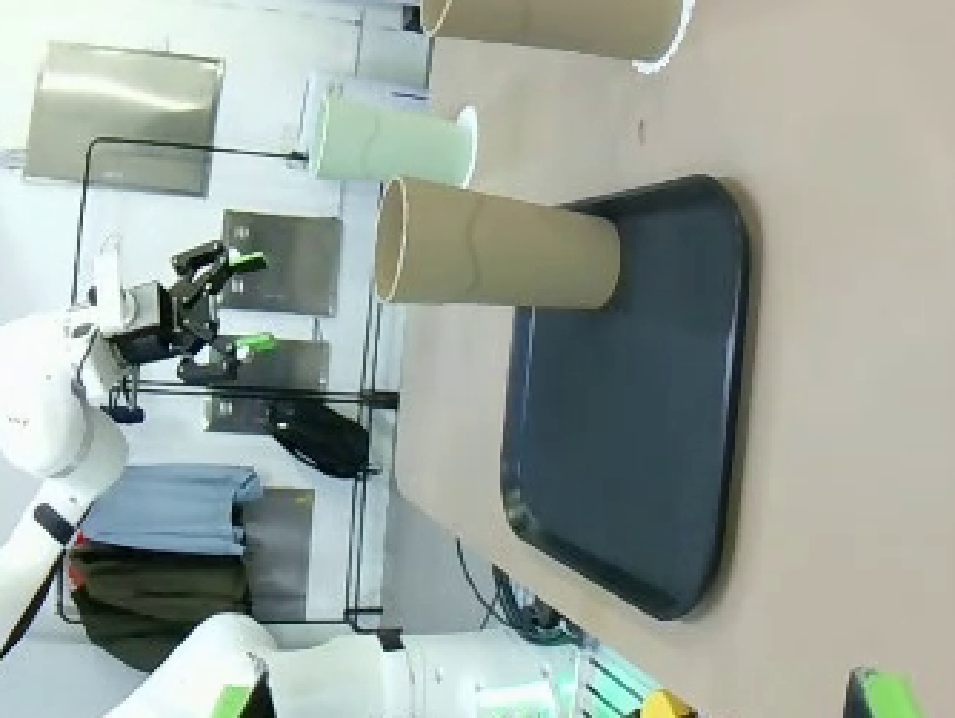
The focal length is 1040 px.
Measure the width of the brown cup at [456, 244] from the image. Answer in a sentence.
The true width of the brown cup at [456, 244] is 6.8 cm.

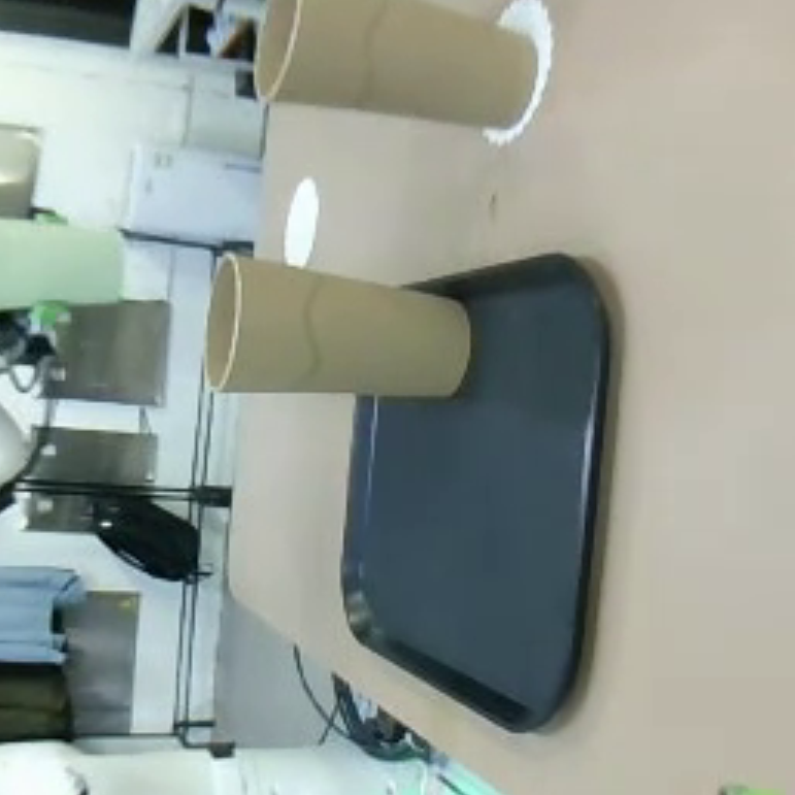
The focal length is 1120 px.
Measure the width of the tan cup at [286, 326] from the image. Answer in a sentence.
The true width of the tan cup at [286, 326] is 6.8 cm.

